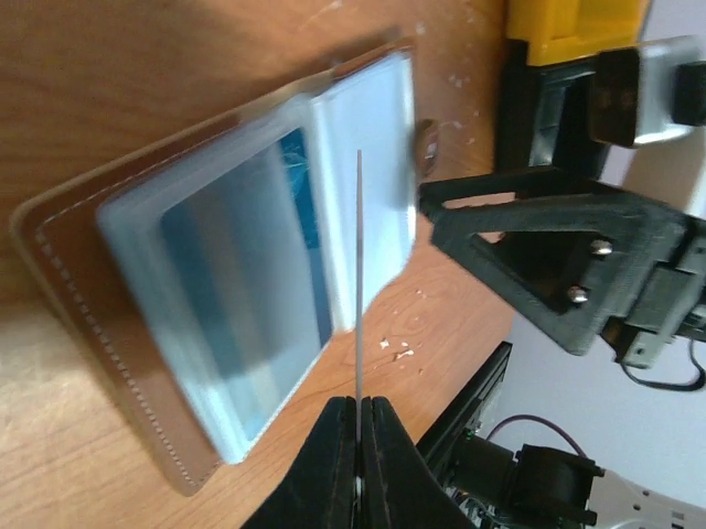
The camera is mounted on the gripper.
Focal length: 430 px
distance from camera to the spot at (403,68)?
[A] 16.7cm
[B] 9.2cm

A

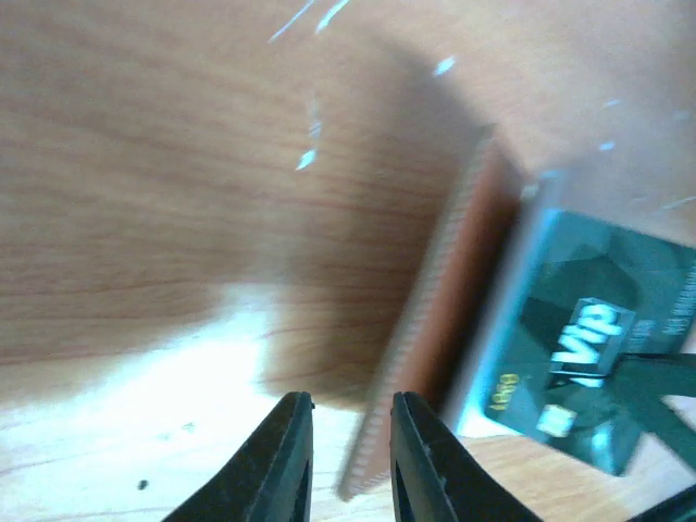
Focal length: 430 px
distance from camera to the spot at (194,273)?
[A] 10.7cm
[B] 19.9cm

A

